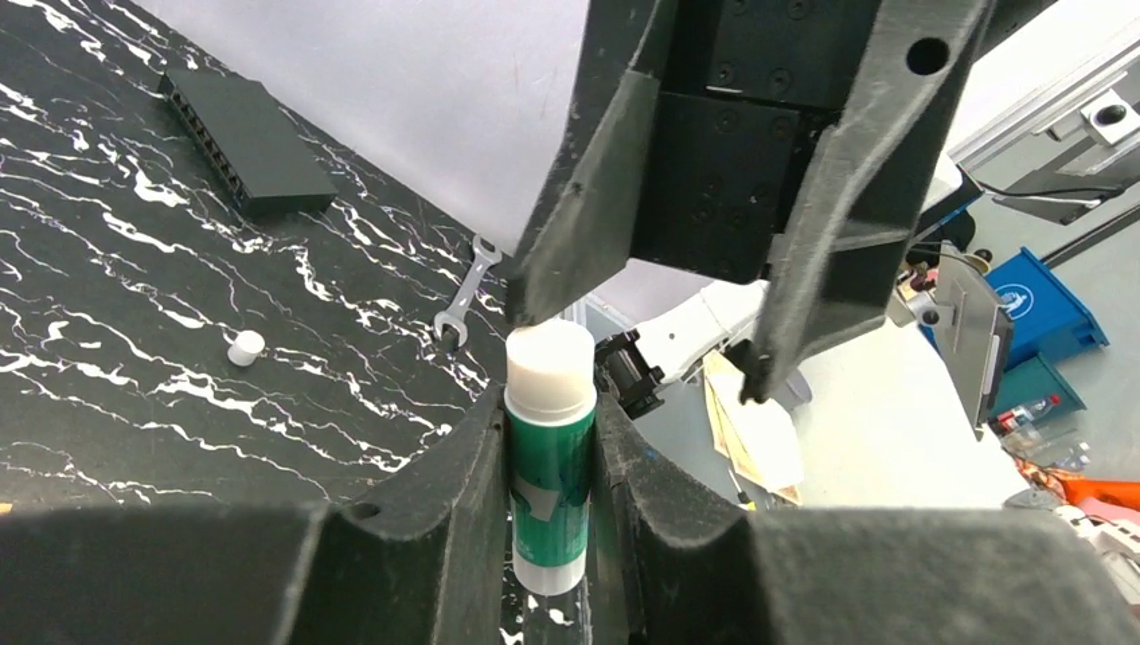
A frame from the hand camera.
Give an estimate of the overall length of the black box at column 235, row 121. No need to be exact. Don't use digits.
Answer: Seventeen centimetres.
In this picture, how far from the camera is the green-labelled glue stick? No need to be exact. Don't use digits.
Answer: Eleven centimetres.
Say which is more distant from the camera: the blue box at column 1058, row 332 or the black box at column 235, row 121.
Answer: The blue box.
